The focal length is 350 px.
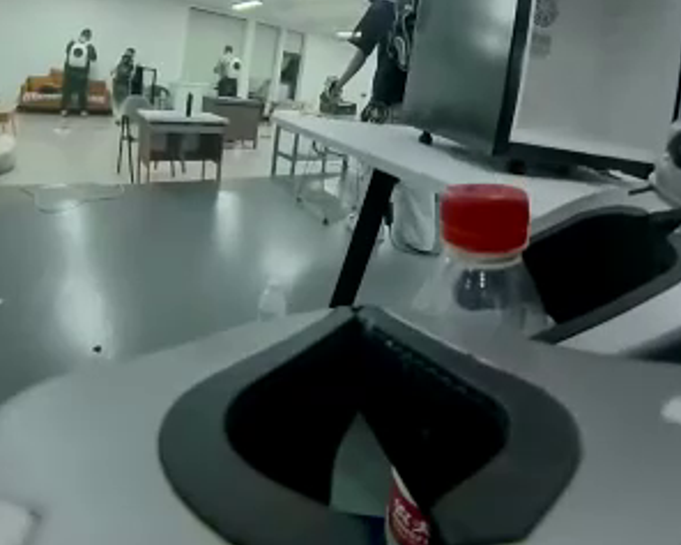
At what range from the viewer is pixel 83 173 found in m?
2.974

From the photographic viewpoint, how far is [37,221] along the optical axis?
1.601m

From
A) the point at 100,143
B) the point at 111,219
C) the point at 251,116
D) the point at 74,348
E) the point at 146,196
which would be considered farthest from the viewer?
the point at 251,116

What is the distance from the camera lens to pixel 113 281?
4.428ft

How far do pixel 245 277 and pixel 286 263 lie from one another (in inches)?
9.61

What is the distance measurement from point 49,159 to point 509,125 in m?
4.476

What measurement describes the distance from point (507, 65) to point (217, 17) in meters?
7.038

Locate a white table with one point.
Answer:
(389, 150)

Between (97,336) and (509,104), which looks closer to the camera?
(509,104)

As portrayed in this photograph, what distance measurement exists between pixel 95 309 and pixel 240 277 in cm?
59.8

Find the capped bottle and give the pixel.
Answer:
[486, 249]

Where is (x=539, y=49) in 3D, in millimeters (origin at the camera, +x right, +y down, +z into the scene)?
(401, -409, 521)

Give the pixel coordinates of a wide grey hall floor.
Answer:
(42,272)

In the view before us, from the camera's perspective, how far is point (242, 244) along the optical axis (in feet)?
6.015

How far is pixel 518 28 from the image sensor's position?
321 mm

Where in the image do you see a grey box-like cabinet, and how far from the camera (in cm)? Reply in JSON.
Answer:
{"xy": [551, 17], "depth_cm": 49.0}

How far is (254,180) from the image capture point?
9.382 feet

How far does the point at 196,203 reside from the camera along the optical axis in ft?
7.275

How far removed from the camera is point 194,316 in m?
1.284

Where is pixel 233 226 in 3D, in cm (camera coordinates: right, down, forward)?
(-62.1, -24.4, 200.3)

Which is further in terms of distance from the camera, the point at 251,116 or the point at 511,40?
the point at 251,116
